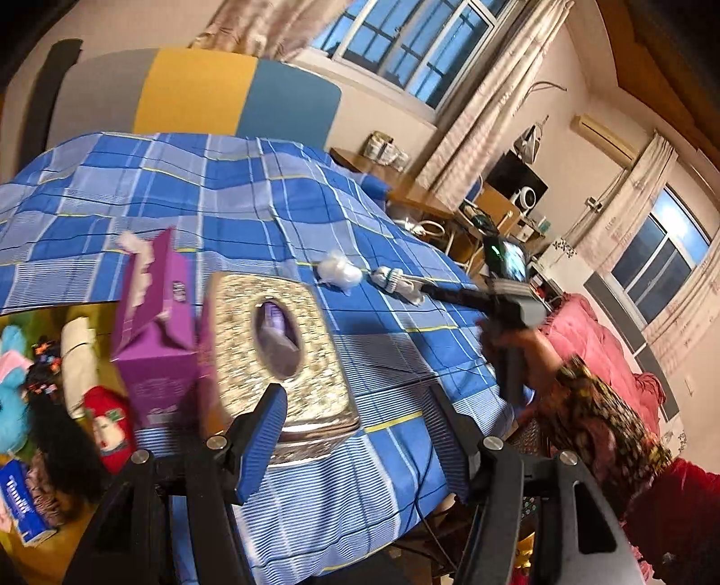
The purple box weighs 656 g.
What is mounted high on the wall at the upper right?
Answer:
An air conditioner
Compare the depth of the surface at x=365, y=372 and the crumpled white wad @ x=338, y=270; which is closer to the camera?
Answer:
the surface at x=365, y=372
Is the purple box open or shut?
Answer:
Open, with its top torn
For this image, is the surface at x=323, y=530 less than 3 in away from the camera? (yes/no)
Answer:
no
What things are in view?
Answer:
A bed with blue plaid bedding, a purple box, a shiny tissue box, a white wad, a container of small items, curtains, windows, a desk and a person's arm holding a gripper device.
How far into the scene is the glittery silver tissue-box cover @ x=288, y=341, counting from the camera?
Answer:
about 8.7 in
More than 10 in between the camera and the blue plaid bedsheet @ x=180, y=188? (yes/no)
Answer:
yes
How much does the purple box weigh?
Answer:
656 g
